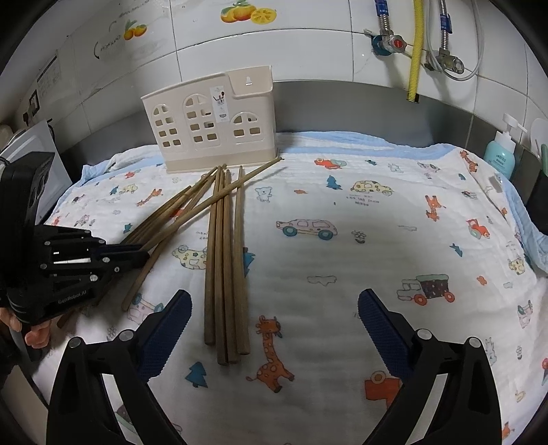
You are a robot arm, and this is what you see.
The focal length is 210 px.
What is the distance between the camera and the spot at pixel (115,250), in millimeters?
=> 160 millimeters, roughly.
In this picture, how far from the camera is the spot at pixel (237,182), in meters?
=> It's 0.249 meters away.
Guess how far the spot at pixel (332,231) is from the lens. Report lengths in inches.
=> 7.5 inches, roughly.
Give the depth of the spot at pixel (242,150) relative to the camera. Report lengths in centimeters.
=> I'd estimate 27.3 centimeters.
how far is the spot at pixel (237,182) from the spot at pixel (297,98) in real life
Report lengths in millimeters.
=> 209 millimeters or so.
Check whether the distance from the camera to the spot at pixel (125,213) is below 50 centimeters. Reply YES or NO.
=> YES.
